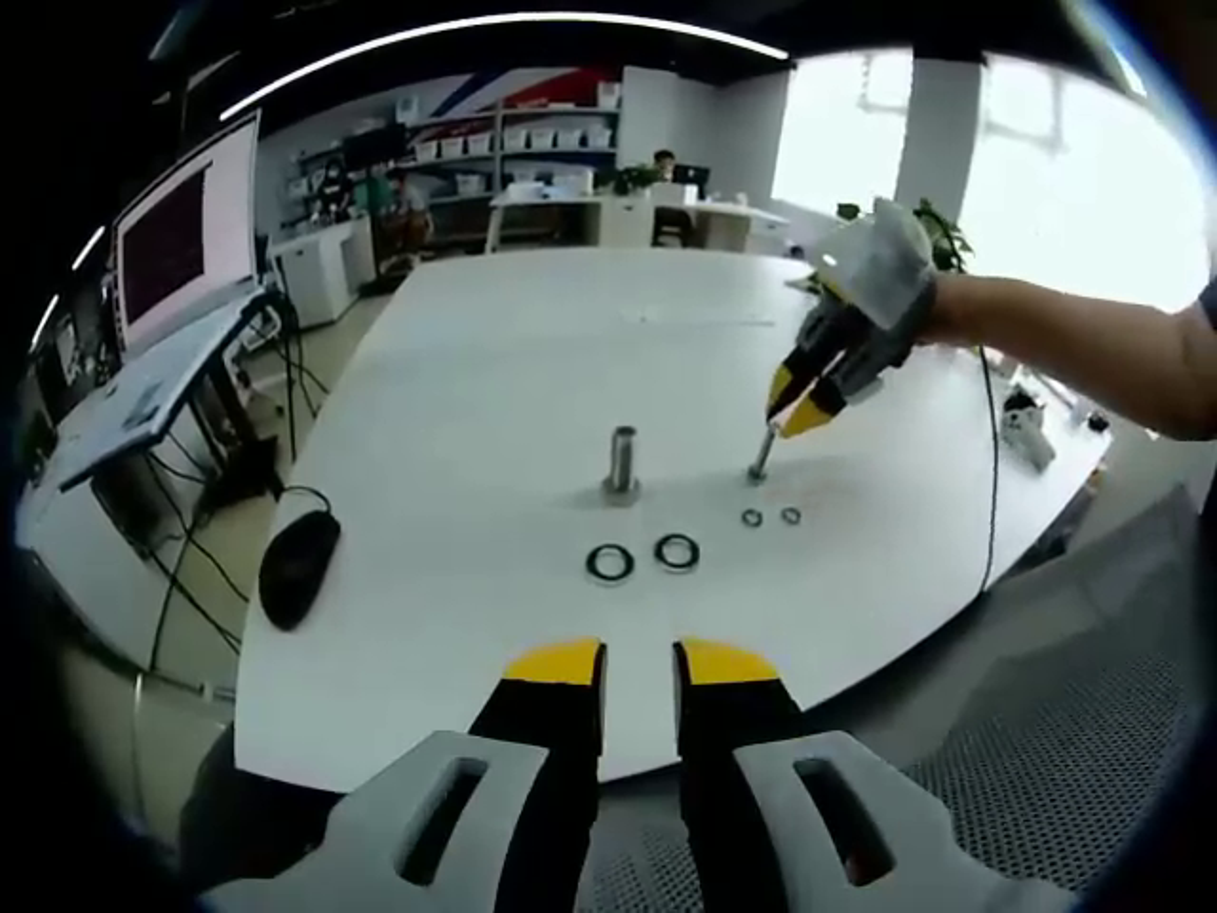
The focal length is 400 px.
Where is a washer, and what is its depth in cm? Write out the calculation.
Location: (611, 546)
Edge pixels: (586, 563), (634, 563)
Span in the image = 634 - 586 = 48 px
True span ≈ 3.6 cm
Distance from the camera = focal length × true span / span in the image = 400 × 3.6 / 48 = 30.0 cm
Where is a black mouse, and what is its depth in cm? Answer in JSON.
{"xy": [293, 562], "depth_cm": 22.6}
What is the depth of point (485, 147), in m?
3.60
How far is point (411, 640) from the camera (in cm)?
23.1
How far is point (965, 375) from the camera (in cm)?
68.9
